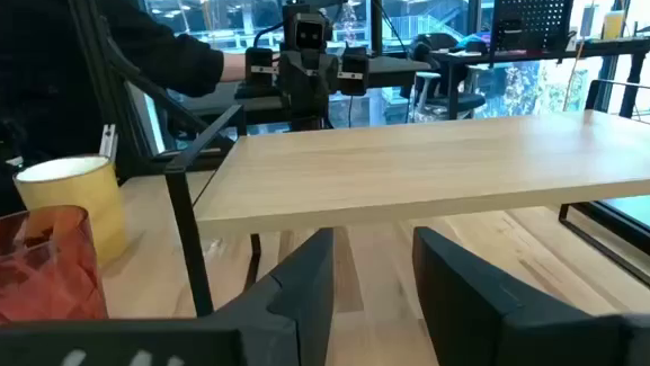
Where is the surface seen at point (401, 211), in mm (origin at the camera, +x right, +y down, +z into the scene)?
(46, 17, 217)

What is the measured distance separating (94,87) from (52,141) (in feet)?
0.577

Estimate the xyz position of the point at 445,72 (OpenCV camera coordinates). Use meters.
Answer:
(1.039, -0.950, 3.078)

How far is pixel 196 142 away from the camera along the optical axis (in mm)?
240

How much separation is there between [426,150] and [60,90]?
76.8 centimetres

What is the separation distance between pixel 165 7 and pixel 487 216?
381.7 centimetres

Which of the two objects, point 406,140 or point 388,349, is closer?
point 388,349

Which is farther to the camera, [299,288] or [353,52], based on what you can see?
[353,52]

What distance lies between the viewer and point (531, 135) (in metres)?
0.323

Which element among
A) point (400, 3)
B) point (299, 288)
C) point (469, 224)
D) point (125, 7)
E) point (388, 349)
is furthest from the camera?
point (400, 3)

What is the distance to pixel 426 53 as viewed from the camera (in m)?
3.228

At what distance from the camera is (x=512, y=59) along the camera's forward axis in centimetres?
230.0

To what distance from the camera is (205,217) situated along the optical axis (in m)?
0.215

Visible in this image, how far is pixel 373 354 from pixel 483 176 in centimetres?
16.9

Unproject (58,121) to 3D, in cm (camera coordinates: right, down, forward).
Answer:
(-54.0, -12.6, 76.2)

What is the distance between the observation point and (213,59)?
0.777 meters

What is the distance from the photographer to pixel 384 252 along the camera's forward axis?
1.414 feet

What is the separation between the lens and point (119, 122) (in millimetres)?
724

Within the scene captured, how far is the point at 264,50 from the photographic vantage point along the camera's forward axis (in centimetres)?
54.1

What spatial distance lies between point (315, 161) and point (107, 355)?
263 millimetres

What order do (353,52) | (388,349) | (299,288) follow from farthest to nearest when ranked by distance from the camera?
(353,52)
(388,349)
(299,288)

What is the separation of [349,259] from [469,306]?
36.2 cm
